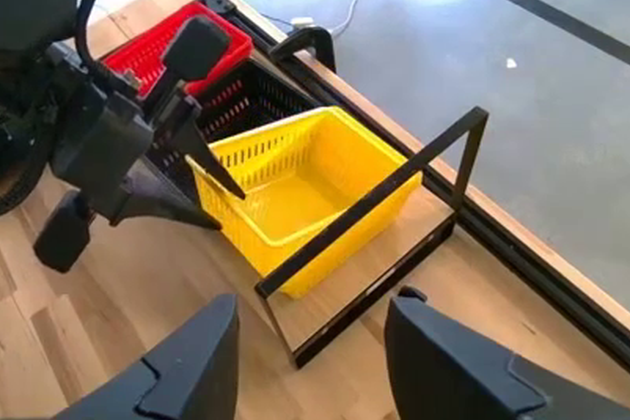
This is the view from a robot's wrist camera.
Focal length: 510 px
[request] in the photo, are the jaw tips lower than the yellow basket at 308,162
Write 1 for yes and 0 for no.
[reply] 1.
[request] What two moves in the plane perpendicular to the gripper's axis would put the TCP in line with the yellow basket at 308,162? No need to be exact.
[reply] 0.03 m to the right, then 0.07 m down.
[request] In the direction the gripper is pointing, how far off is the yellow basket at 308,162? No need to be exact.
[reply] Roughly 0.43 m.
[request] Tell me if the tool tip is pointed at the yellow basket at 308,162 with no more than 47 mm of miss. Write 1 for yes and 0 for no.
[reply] 0
